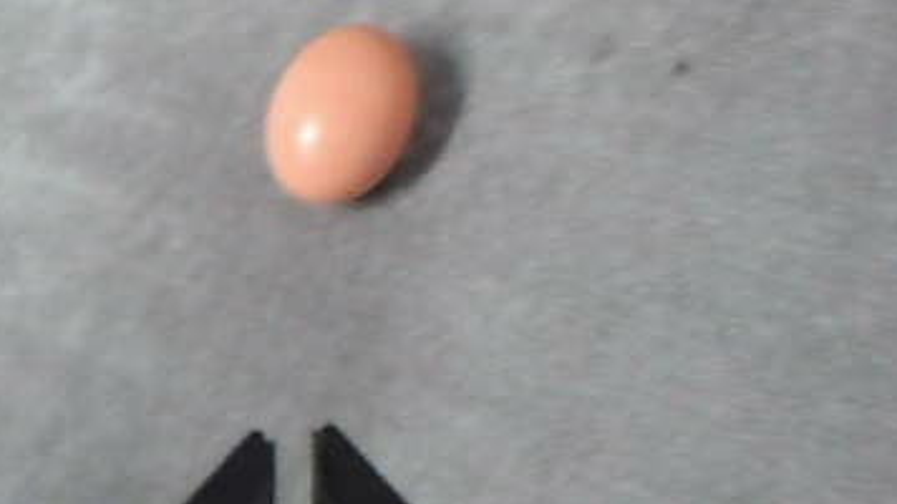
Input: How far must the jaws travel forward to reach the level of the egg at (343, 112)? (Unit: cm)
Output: 21.3cm forward.
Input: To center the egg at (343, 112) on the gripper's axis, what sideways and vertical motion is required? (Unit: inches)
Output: You'd move 0.6in to the right and 1.0in down.
